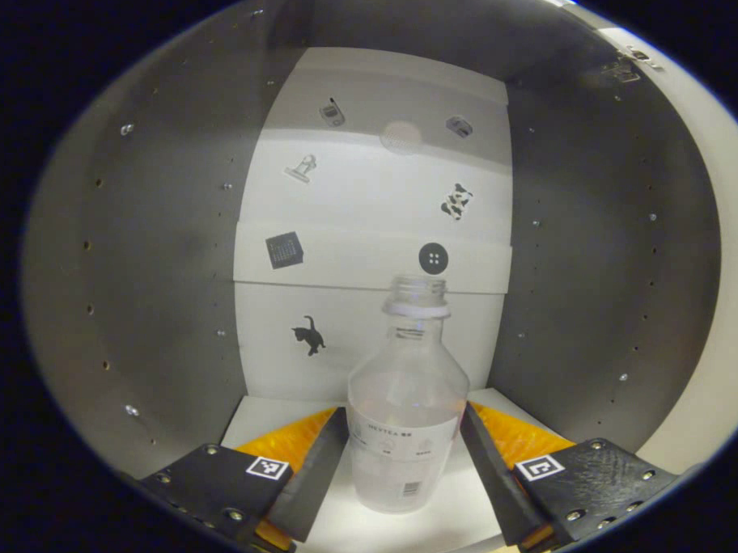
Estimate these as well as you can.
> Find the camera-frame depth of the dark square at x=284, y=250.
About 11.4 in from the camera.
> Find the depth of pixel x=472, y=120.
About 12.2 in from the camera.
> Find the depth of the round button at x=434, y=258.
About 12.3 in from the camera.
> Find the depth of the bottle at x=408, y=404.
About 4.0 in from the camera.
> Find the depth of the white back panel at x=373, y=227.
About 11.9 in from the camera.
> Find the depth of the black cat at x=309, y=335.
About 11.9 in from the camera.
